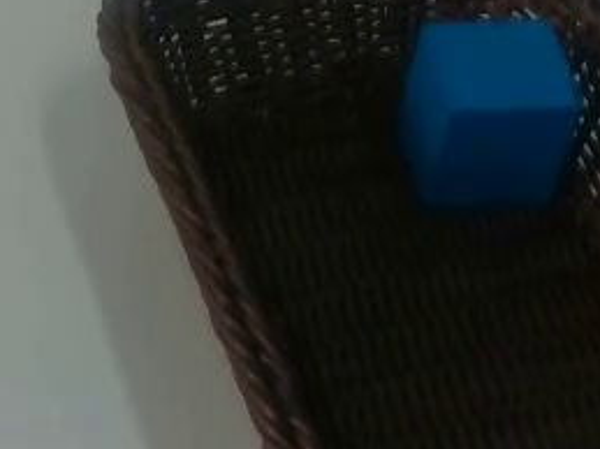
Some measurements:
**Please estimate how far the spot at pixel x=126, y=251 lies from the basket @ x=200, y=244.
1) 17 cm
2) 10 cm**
2

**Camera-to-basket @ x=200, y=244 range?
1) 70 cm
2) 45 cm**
2

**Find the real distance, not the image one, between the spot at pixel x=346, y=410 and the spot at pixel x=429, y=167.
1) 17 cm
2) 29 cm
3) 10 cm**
3

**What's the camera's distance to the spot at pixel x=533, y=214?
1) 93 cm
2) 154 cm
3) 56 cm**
3

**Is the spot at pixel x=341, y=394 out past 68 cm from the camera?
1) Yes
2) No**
2

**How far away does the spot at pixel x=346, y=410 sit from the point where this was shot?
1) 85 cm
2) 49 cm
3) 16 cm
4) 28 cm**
2

